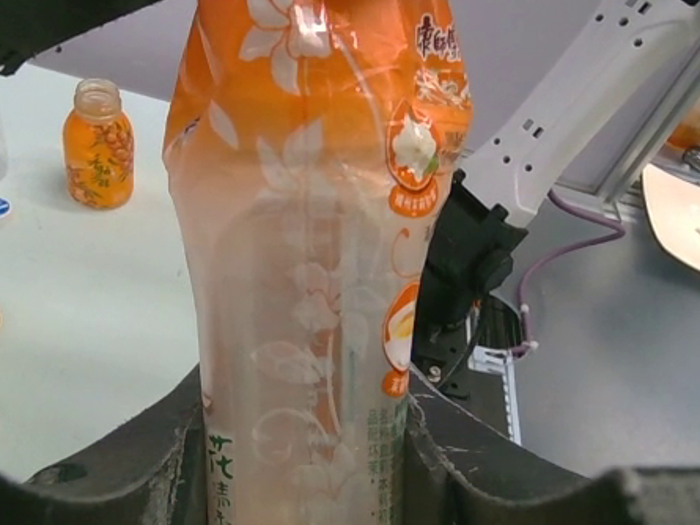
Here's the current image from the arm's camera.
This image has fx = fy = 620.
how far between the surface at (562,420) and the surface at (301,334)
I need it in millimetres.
About 528 millimetres apart.
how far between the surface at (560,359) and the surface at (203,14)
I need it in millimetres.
About 587 millimetres apart.
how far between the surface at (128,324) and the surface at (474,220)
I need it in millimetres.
About 296 millimetres apart.
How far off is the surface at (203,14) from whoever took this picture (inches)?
Its depth is about 3.4 inches.
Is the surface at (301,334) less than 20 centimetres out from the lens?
Yes
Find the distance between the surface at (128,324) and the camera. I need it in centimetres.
I'd estimate 50.2 centimetres.
